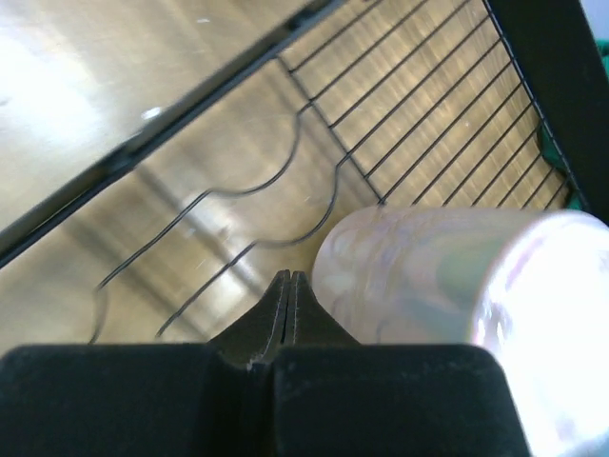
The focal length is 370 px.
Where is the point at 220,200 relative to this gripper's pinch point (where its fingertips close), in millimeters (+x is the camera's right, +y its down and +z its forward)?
(-42, -36, 58)

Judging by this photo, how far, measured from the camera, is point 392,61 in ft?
0.808

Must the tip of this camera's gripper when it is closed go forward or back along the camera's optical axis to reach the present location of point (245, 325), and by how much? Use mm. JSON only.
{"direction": "back", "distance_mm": 58}

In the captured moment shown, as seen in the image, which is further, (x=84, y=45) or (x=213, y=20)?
(x=213, y=20)

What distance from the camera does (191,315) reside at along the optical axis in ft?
0.675

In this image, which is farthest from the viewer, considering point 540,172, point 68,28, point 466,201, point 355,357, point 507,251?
point 540,172

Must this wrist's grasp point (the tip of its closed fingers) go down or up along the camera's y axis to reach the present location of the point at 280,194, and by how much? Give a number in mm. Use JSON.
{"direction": "up", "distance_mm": 41}

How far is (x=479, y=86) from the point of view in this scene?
278mm

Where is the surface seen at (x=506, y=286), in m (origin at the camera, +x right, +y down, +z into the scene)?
(0.060, 0.017, 0.112)

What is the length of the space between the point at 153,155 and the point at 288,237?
0.284 feet

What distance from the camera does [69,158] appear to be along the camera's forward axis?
0.177m

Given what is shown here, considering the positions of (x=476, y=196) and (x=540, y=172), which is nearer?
(x=476, y=196)

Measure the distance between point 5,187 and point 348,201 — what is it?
0.178 m

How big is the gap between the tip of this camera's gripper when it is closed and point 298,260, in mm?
77

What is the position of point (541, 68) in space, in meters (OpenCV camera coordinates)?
(0.164, -0.114, 0.258)

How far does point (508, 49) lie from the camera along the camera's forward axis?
10.98 inches

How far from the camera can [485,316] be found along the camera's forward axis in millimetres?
113

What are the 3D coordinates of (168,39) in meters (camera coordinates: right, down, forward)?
(-0.072, -0.099, 0.191)

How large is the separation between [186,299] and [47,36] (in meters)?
0.142

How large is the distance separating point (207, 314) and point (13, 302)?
90mm

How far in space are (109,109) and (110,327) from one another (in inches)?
4.32

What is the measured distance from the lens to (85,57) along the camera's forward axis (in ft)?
0.580

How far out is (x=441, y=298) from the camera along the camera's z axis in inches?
5.02

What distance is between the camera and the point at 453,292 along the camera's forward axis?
0.123m

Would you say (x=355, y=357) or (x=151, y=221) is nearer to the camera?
(x=355, y=357)

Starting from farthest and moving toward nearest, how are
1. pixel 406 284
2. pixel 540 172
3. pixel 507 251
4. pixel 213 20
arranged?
1. pixel 540 172
2. pixel 213 20
3. pixel 406 284
4. pixel 507 251

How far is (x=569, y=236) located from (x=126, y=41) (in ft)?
0.681
